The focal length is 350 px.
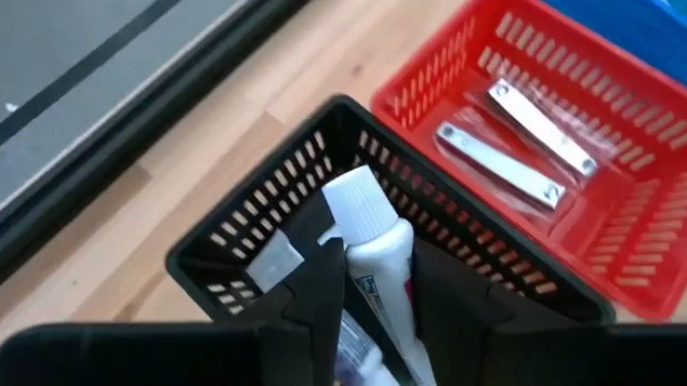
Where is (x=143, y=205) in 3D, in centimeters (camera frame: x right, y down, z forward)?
(-11.8, 0.8, 20.5)

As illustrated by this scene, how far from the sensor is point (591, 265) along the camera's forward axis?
7.24 inches

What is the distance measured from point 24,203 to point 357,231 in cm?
19.8

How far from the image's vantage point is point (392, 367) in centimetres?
16.8

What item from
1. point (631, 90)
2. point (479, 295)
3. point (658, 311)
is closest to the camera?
point (479, 295)

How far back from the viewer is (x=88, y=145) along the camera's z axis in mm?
197

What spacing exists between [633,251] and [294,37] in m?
0.236

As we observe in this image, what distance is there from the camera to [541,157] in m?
0.213

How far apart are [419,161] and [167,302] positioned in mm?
152

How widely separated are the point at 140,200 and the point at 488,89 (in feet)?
0.733

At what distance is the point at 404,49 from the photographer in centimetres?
24.3

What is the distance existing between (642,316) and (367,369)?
114 millimetres

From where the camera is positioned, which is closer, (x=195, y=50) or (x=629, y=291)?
(x=629, y=291)

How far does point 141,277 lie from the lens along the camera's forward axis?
0.193m

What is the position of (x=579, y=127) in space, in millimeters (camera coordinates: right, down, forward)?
(142, -40, 209)

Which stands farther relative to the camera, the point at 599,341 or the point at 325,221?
the point at 325,221

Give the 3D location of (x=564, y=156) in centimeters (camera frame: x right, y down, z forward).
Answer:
(13.2, -2.2, 20.7)

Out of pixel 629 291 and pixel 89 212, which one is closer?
pixel 629 291

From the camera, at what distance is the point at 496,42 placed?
0.211 metres

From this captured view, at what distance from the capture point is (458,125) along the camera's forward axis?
219 mm

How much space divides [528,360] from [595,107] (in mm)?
205

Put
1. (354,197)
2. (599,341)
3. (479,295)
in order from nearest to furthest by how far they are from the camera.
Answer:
(599,341) < (479,295) < (354,197)

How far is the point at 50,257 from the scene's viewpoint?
195 mm
